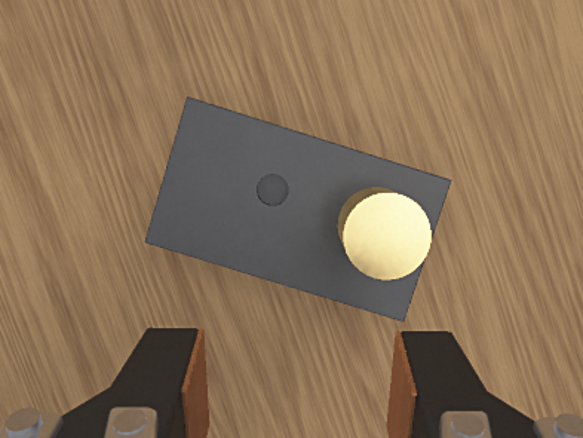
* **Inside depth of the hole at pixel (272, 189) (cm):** 0.4
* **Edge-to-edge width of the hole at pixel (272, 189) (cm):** 1.0
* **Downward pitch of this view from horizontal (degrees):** 83
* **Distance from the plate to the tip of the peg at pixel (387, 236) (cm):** 2.5
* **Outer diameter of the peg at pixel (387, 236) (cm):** 2.5
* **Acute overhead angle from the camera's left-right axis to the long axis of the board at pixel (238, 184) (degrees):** 17
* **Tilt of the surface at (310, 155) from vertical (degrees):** 90
